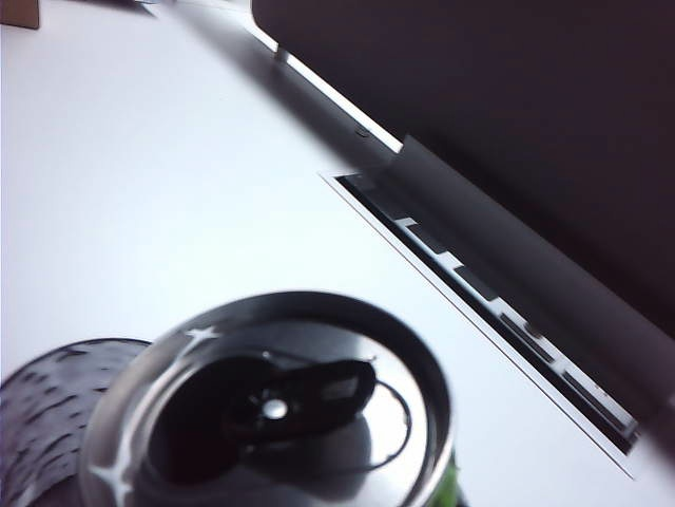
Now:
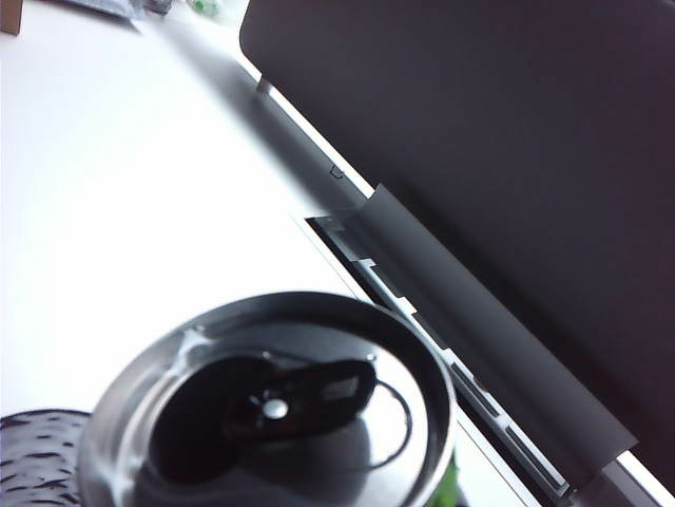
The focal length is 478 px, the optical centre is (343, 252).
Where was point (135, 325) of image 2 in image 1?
[181, 285]
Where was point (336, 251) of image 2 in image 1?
[371, 207]
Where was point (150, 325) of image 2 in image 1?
[195, 285]
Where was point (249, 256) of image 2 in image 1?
[284, 216]
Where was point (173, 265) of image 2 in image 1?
[211, 228]
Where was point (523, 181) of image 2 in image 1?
[561, 111]
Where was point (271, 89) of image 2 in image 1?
[289, 57]
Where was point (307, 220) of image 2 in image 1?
[337, 178]
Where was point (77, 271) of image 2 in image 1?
[119, 239]
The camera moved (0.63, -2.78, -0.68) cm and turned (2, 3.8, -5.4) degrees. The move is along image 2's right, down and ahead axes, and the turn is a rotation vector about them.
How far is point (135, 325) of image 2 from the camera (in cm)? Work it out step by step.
Same point in image 1: (181, 285)
Lens distortion: small
Without the rotation = (181, 285) rotated by (-2, -3.8, 5.4) degrees = (141, 285)
Parallax in y = 285 - 325 = -40 px
Pixels from centre = 285 - 252 = 33 px
Depth = (focal length * move down - pixels from centre * move ahead) / parallax = (478 * (-2.78) - 33 * (-0.68)) / (-40) = (-1328.84 - (-22.44)) / (-40) = -1306.4 / (-40) = 32.7 cm
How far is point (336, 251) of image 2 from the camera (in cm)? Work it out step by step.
Same point in image 1: (371, 207)
Lens distortion: small
Without the rotation = (371, 207) rotated by (-2, -3.8, 5.4) degrees = (343, 225)
Parallax in y = 225 - 251 = -26 px
Pixels from centre = 225 - 252 = -27 px
Depth = (focal length * move down - pixels from centre * move ahead) / parallax = (478 * (-2.78) - (-27) * (-0.68)) / (-26) = (-1328.84 - 18.36) / (-26) = -1347.2 / (-26) = 51.8 cm
